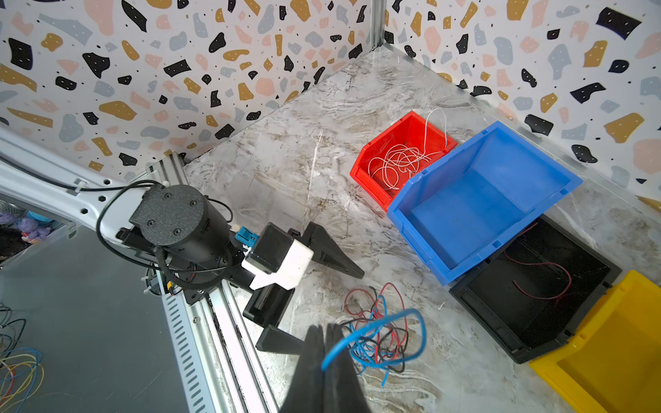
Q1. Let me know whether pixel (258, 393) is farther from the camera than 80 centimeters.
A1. nope

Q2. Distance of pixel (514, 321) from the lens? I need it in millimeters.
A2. 373 millimeters

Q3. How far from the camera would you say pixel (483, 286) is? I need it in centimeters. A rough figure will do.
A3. 40 centimeters

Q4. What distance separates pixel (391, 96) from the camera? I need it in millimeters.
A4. 641 millimeters

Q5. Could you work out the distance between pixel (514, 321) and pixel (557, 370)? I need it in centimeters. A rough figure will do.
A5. 7 centimeters

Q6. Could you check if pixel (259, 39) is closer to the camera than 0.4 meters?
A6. nope

